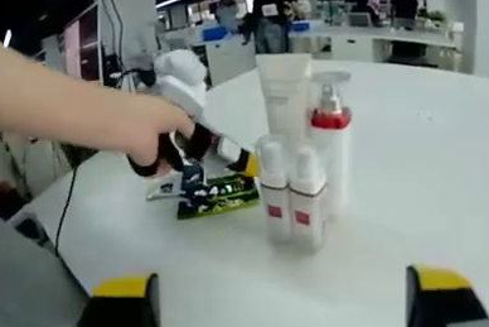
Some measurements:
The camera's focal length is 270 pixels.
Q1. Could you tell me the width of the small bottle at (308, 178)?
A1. 3.0 cm.

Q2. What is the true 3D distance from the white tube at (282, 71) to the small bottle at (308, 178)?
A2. 10.8 cm.

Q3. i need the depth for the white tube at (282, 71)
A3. 25.1 cm.

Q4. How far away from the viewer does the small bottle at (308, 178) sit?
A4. 22.3 cm.

